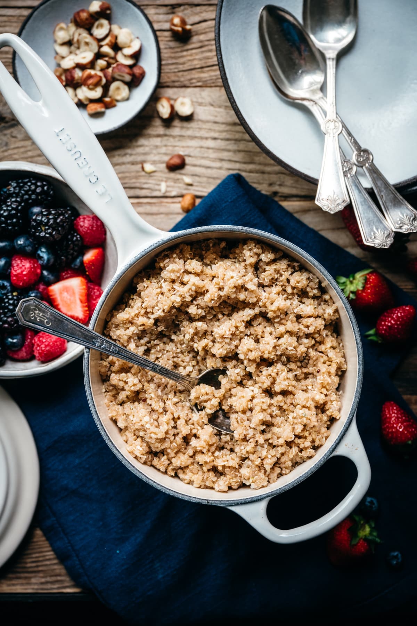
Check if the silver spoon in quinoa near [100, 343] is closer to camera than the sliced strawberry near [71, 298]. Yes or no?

yes

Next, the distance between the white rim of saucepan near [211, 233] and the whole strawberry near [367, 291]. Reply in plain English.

The distance of the white rim of saucepan near [211, 233] from the whole strawberry near [367, 291] is about 132 mm.

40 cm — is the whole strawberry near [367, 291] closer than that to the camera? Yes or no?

no

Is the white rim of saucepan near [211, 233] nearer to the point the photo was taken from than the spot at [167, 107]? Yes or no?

yes

